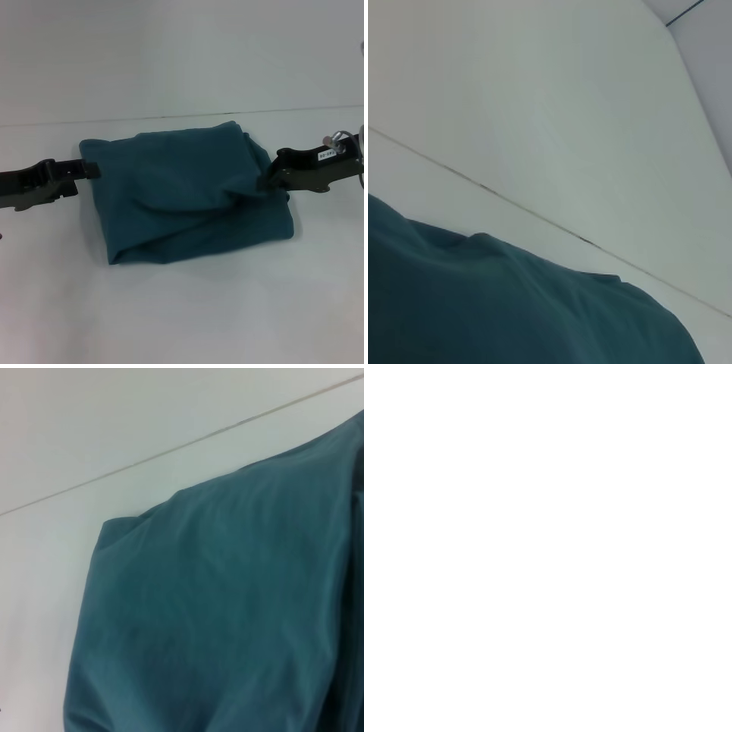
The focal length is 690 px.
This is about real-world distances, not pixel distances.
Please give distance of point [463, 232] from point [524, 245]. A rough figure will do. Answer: 2 inches.
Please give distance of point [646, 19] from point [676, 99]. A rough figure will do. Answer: 6 inches.
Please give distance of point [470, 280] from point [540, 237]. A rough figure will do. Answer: 7 inches.
